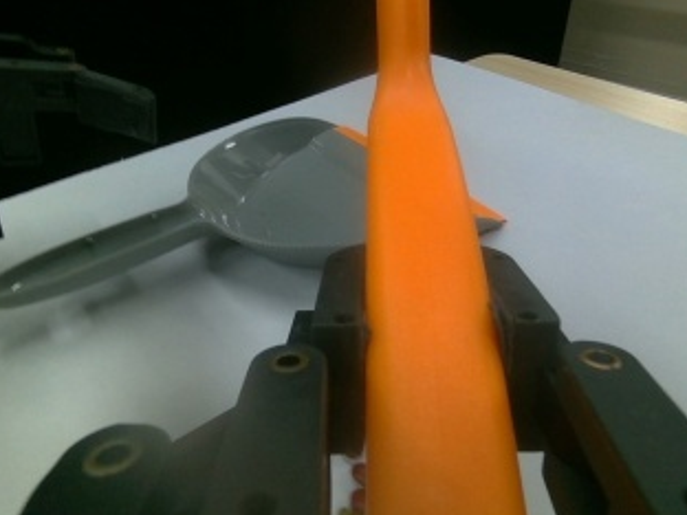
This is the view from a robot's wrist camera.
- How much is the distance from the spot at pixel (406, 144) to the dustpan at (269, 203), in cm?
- approx. 23.3cm
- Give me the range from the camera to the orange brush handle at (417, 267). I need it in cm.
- approx. 8.6cm
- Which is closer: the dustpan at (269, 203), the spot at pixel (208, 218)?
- the spot at pixel (208, 218)
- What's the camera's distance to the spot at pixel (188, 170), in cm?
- approx. 38.3cm
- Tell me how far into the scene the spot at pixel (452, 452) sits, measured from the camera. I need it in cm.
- approx. 6.6cm
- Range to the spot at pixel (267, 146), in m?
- approx. 0.360m
